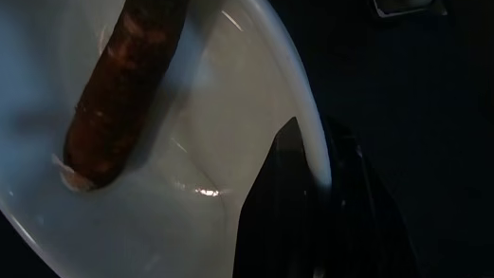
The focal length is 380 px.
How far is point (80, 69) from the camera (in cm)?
14.8
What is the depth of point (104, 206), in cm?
15.3
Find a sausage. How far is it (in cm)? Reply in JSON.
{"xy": [106, 127], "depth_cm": 13.3}
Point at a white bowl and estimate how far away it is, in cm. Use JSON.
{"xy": [144, 244], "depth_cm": 14.8}
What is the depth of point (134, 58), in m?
0.116
